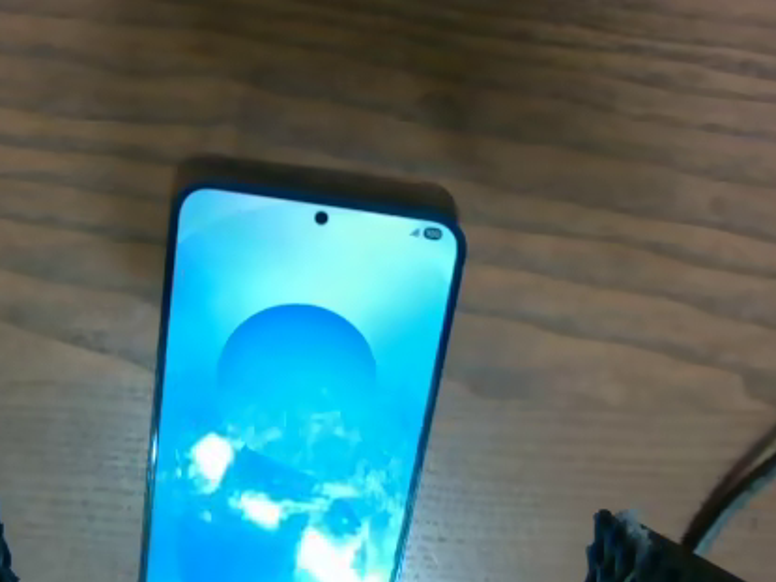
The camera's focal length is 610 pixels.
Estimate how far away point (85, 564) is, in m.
0.184
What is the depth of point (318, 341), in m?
0.159
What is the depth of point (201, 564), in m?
0.176
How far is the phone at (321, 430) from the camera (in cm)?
16.5
